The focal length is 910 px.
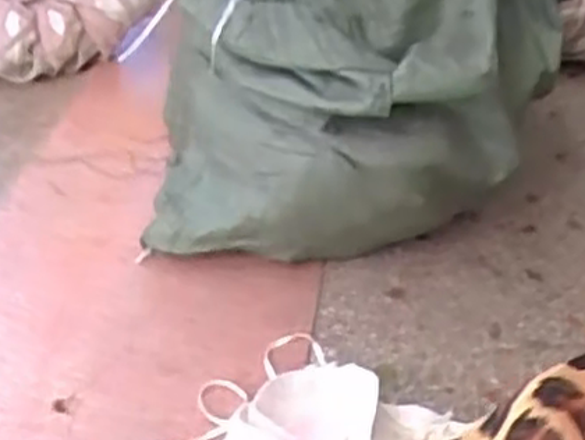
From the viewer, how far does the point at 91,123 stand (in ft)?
5.429

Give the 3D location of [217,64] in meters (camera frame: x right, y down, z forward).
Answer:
(-0.106, -0.222, 1.299)

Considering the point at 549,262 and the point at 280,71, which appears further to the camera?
the point at 549,262

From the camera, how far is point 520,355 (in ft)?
4.052

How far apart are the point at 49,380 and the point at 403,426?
0.442m

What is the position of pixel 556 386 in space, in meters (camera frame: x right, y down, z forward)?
(0.098, 0.062, 0.337)

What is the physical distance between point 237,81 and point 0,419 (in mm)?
539

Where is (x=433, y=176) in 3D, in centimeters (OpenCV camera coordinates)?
(19.7, -6.1, 126.5)

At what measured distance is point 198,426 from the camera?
3.737 ft

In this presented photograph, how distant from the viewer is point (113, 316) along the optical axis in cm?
125.8

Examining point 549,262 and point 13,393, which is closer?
point 13,393

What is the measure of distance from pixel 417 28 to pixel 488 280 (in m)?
0.404

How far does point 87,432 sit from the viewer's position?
3.673 feet

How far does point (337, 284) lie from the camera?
1351 millimetres

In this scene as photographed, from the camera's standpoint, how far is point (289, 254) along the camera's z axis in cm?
136.1

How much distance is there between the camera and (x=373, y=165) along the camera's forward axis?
124.0 centimetres

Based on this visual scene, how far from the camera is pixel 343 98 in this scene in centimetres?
115.8

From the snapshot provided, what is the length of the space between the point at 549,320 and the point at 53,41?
1043 millimetres

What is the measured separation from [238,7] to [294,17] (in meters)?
0.078

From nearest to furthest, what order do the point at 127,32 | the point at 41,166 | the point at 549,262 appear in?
the point at 549,262 → the point at 41,166 → the point at 127,32

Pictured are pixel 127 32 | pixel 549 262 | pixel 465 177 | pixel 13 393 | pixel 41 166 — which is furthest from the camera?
pixel 127 32

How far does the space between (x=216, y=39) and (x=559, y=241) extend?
653 mm

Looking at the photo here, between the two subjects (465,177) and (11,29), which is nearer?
(465,177)
